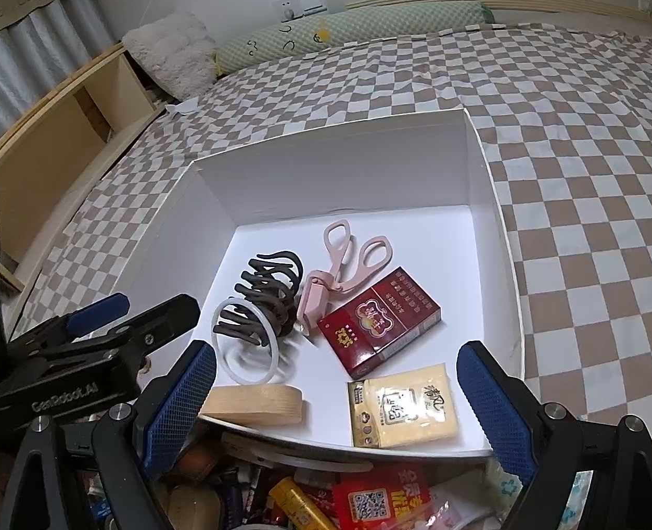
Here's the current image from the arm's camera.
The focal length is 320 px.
Quick one: depth of the spot at <299, 30>?
About 806 mm from the camera.
The spot at <386, 292> and the spot at <354, 9>: which one is nearer to the camera?
That would be the spot at <386, 292>.
Give me the depth of the spot at <564, 70>.
421 mm or so.
Please report the distance between the lens and the spot at <141, 290>.
The spot at <141, 290> sits about 278 mm away.
distance camera the spot at <327, 243>
Estimated at 317 mm.
Please tell me the depth of the spot at <243, 162> as seen from the camera.
It's 334 mm away.
Measure how far the spot at <327, 243> and the spot at <354, 9> are from each other.
Straight line: 913 mm.
